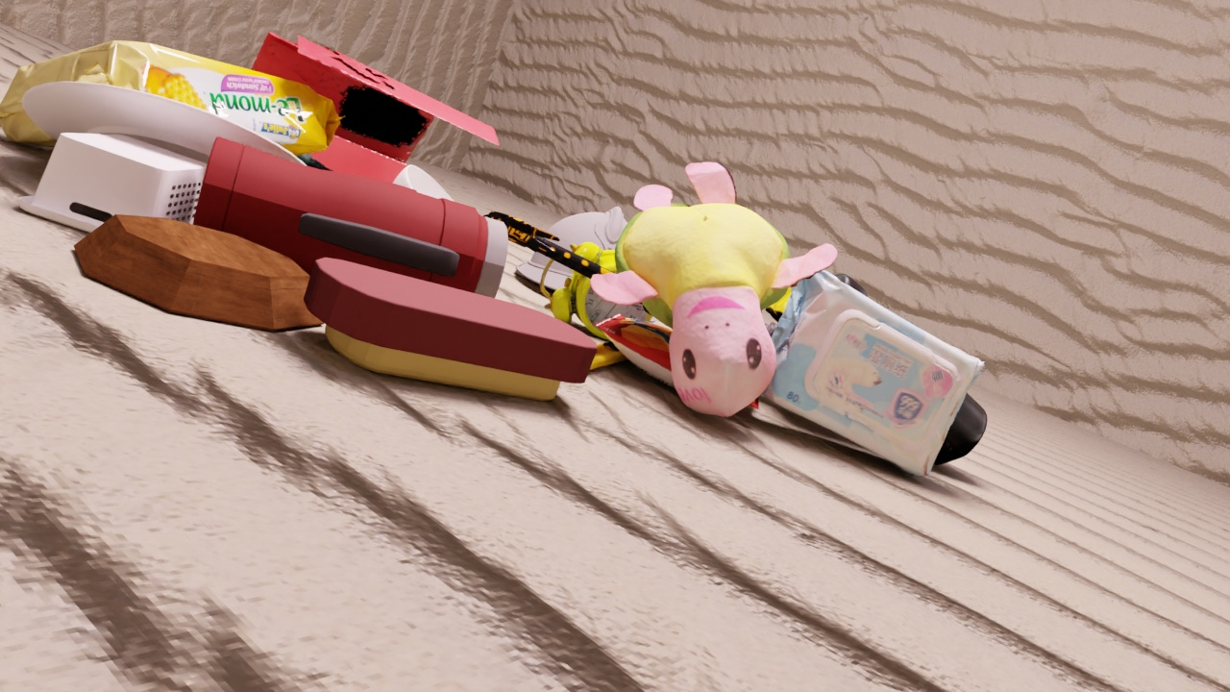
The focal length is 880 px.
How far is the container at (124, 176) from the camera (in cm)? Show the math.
Opposite edges: (44, 169), (195, 213)
Real size parallel to the image plane ≈ 10.3 cm
Size in pixels = sqrt((195 - 44)^2 + (213 - 169)^2) = 157 px
Depth = focal length * real size / size in pixels = 880 * 10.3 / 157 = 57.7 cm
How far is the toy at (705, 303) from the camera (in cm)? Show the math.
Opposite edges: (617, 243), (776, 359)
Real size parallel to the image plane ≈ 15.5 cm
Size in pixels = sqrt((776 - 617)^2 + (359 - 243)^2) = 197 px
Depth = focal length * real size / size in pixels = 880 * 15.5 / 197 = 69.2 cm
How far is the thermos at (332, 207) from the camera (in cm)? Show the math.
Opposite edges: (201, 186), (504, 265)
Real size parallel to the image plane ≈ 21.4 cm
Size in pixels = sqrt((504 - 201)^2 + (265 - 186)^2) = 313 px
Depth = focal length * real size / size in pixels = 880 * 21.4 / 313 = 60.2 cm
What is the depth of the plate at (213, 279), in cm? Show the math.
Opposite edges: (74, 255), (315, 317)
Real size parallel to the image plane ≈ 14.0 cm
Size in pixels = sqrt((315 - 74)^2 + (317 - 255)^2) = 249 px
Depth = focal length * real size / size in pixels = 880 * 14.0 / 249 = 49.5 cm
